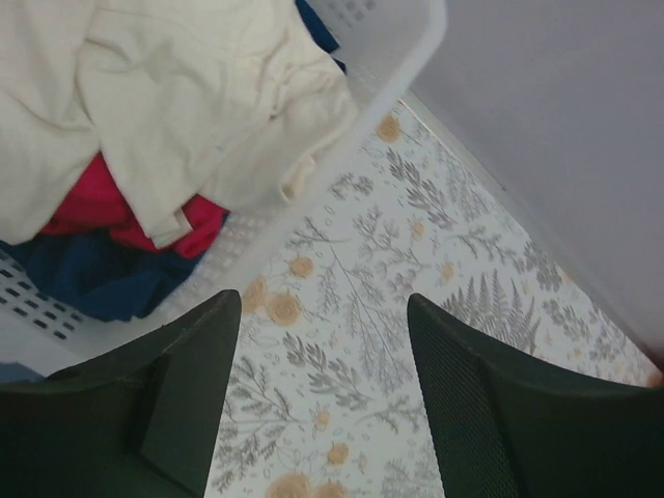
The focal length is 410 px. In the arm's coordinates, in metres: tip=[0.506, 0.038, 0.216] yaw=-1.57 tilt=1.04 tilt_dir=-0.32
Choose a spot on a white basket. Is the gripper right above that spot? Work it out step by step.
White basket: at (388, 38)
Spot straight below the gripper: (206, 293)
Error right in the picture ~ 0.114 m
Error up in the picture ~ 0.198 m
Picture right, in the arm's axes = (cos(yaw), sin(yaw)) = (cos(-1.57), sin(-1.57)) = (0.001, -1.000)
Picture up, in the arm's axes = (-sin(yaw), cos(yaw)) = (1.000, 0.001)
Move = error right * picture right + error up * picture up = 0.114 * (0.001, -1.000) + 0.198 * (1.000, 0.001) = (0.198, -0.114) m
New position = tip + move = (0.506, 0.038) + (0.198, -0.114) = (0.704, -0.076) m
Distance to move = sqrt(0.198**2 + (-0.114)**2) = 0.228 m
Lined up (within 0.02 m)? 0.228 >= 0.02, so no
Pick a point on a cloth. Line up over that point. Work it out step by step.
Cloth: at (105, 279)
Spot straight below the gripper: (206, 293)
Error right in the picture ~ -0.071 m
Error up in the picture ~ 0.009 m
Picture right, in the arm's axes = (cos(yaw), sin(yaw)) = (cos(-1.57), sin(-1.57)) = (0.001, -1.000)
Picture up, in the arm's axes = (-sin(yaw), cos(yaw)) = (1.000, 0.001)
Move = error right * picture right + error up * picture up = -0.071 * (0.001, -1.000) + 0.009 * (1.000, 0.001) = (0.009, 0.071) m
New position = tip + move = (0.506, 0.038) + (0.009, 0.071) = (0.515, 0.109) m
Distance to move = sqrt(0.009**2 + 0.071**2) = 0.072 m
Lined up to begin with (within 0.02 m)? 0.072 >= 0.02, so no
